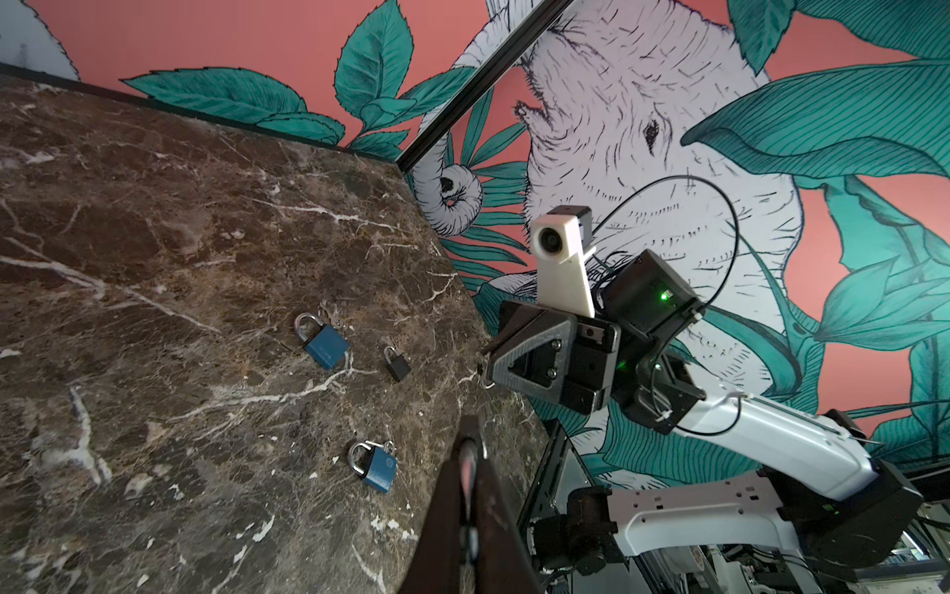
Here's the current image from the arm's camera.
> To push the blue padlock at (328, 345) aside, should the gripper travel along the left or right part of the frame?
left
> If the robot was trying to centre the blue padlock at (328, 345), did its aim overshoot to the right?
yes
